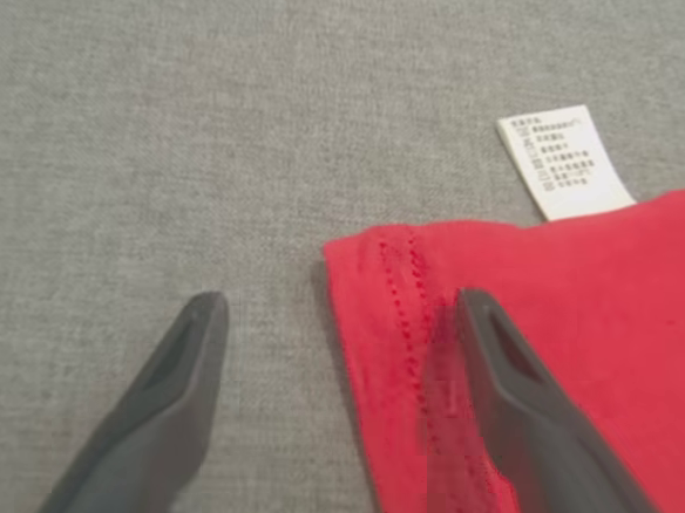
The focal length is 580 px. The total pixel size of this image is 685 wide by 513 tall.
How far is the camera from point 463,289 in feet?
0.34

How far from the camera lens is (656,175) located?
0.16m

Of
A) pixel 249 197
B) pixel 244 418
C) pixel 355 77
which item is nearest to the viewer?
pixel 244 418

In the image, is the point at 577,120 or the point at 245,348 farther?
the point at 577,120

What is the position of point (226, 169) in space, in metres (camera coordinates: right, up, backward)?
(-0.025, 0.019, -0.128)

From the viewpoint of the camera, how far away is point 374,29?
0.16 metres

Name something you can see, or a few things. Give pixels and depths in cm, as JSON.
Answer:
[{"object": "red hem", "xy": [399, 309], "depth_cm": 11.4}]

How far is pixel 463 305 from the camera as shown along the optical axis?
0.329 ft

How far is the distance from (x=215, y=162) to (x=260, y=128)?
0.01 meters

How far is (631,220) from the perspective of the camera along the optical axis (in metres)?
0.14

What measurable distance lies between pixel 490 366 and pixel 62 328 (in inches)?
3.00

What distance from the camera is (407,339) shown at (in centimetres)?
11.2

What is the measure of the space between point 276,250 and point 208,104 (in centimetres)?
4.1

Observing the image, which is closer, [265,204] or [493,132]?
[265,204]

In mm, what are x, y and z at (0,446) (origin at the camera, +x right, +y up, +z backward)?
(-57, -32, -95)

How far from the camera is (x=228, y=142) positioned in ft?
0.43

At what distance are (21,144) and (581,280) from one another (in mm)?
124

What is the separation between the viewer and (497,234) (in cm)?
12.8
